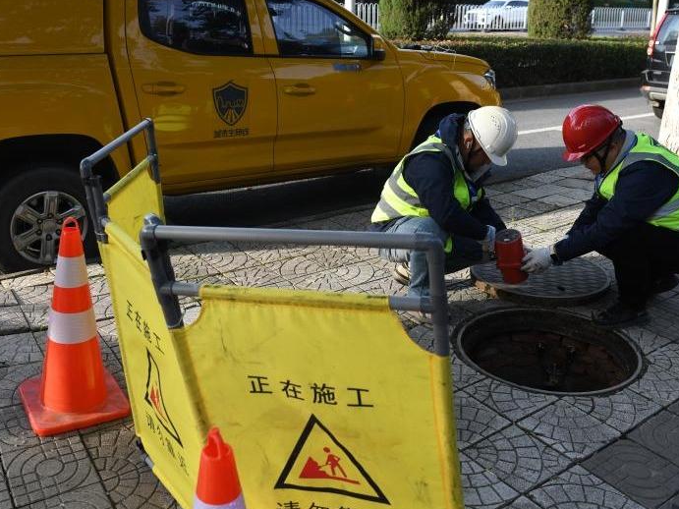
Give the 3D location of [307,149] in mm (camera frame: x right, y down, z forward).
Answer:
(-262, -844, 5870)

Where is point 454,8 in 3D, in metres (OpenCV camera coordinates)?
(2.55, -5.46, 16.18)

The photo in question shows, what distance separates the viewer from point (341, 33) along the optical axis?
5.95m

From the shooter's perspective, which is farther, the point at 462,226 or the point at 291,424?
the point at 462,226

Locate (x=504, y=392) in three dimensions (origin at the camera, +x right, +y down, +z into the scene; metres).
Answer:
(0.76, 0.64, 3.41)

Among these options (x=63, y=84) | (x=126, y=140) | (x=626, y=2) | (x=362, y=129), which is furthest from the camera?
(x=626, y=2)

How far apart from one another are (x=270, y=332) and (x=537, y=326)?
2669 mm

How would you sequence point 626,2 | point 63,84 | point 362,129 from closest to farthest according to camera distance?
point 63,84, point 362,129, point 626,2

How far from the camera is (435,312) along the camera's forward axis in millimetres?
1743

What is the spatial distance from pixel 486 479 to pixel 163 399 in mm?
1275

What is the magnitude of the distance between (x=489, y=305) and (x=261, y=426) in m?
2.53

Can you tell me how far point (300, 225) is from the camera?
5988 mm

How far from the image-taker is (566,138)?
385 cm

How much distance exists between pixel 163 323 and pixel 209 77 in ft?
11.3

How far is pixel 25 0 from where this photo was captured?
4.50 metres

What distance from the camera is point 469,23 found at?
97.3 ft

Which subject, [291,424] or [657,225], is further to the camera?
[657,225]

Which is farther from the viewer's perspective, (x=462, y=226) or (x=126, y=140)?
(x=462, y=226)

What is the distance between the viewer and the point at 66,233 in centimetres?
300

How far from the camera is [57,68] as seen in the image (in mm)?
4615

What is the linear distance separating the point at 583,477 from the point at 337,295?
1.61 m

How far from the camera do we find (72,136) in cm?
485

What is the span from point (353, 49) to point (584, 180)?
2.78 metres
